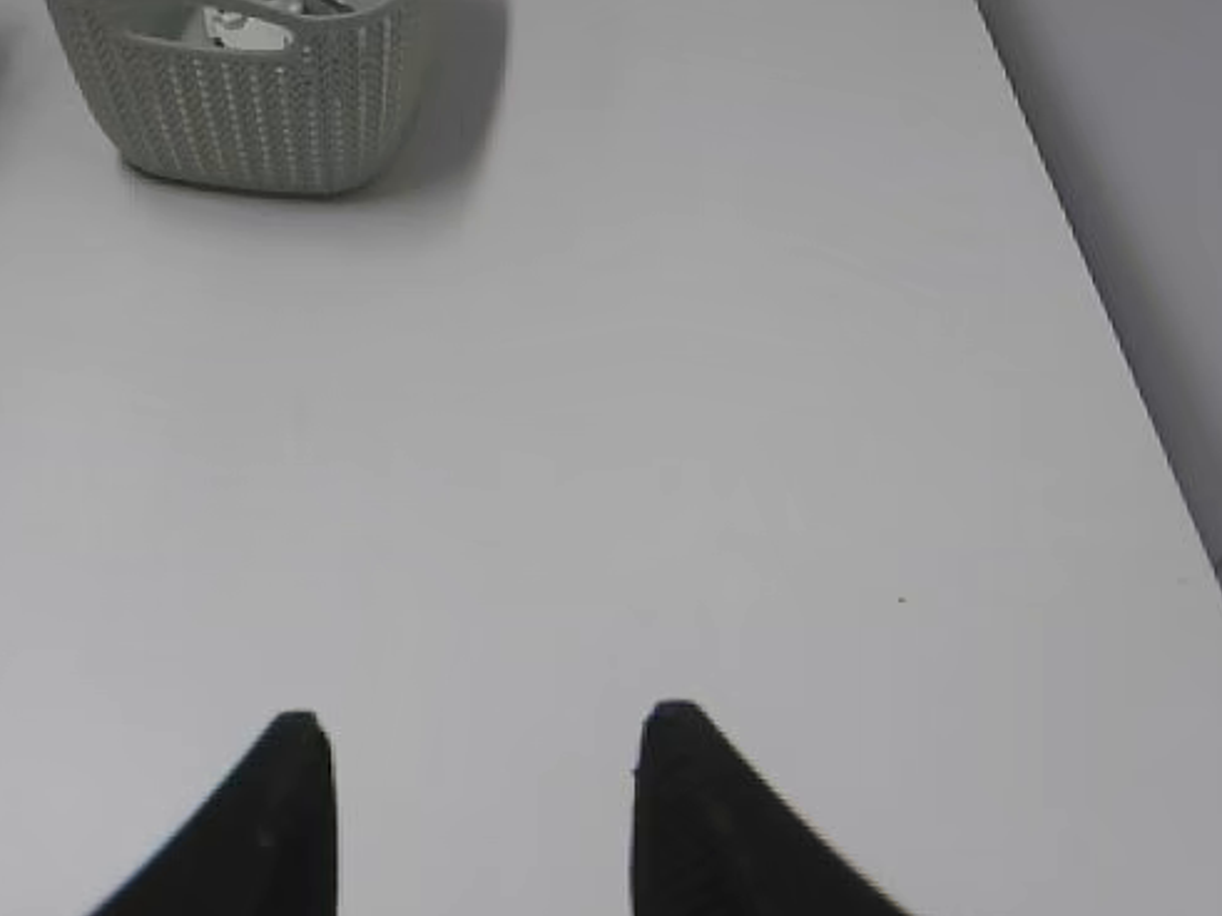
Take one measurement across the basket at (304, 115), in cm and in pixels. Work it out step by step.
Real size ≈ 13.5 cm
Edges: (83, 92), (419, 92)
Apparent size = 419 − 83 = 336 px
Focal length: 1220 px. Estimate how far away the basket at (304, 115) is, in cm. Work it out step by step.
Depth = focal length × real size / apparent size = 1220 × 13.5 / 336 = 49.0 cm
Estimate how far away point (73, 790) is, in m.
0.357
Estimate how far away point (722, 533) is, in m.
0.426
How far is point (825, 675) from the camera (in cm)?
39.3
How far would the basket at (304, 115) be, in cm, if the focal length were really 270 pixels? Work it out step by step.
Depth = focal length × real size / apparent size = 270 × 13.5 / 336 = 10.8 cm
